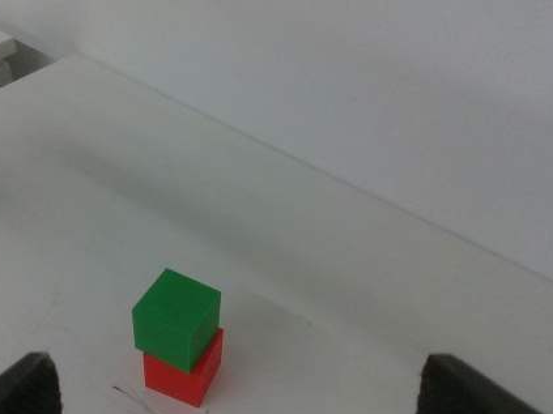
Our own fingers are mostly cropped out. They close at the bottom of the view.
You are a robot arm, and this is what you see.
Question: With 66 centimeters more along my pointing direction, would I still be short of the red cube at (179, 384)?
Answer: No.

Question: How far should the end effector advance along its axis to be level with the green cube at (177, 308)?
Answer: 28.1 centimeters.

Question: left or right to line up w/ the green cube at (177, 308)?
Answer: Left.

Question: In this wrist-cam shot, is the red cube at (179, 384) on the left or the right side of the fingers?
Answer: Left.

